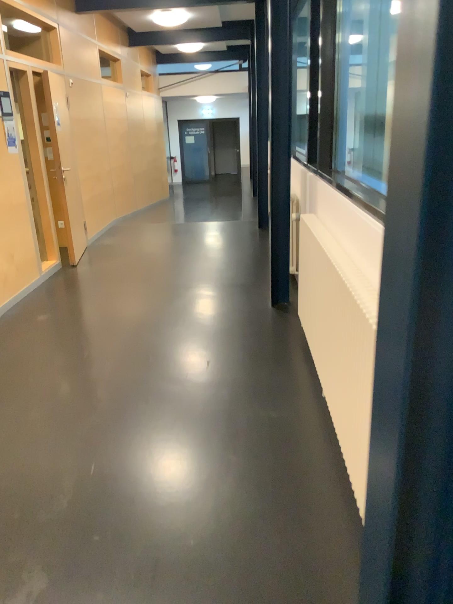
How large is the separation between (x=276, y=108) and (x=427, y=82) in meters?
3.22

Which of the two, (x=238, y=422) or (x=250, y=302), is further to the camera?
(x=250, y=302)

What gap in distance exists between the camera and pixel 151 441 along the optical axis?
96.3 inches

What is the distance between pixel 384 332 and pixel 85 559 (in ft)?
5.14

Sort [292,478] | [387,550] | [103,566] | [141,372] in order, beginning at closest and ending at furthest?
1. [387,550]
2. [103,566]
3. [292,478]
4. [141,372]

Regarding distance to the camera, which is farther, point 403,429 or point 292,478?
point 292,478

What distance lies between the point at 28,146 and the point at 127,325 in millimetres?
2129

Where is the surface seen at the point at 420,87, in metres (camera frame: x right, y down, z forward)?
(0.24, -0.26, 0.61)

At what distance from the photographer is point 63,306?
4340 millimetres

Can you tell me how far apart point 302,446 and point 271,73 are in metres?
2.59

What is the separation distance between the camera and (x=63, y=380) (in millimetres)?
3078

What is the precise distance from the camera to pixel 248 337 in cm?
361

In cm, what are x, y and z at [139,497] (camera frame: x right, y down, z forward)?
(-36, 84, 207)

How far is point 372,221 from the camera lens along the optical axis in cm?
208

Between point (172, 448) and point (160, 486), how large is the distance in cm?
27

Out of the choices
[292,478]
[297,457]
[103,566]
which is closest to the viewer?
[103,566]

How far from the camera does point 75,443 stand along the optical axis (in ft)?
8.00

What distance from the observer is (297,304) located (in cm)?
349

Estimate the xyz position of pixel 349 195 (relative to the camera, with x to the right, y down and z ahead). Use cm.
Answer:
(63, -51, 256)

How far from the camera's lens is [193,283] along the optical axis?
15.7 feet

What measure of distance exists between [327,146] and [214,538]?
2.87 meters

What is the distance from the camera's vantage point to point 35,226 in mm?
4871

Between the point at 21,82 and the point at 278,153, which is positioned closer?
the point at 278,153
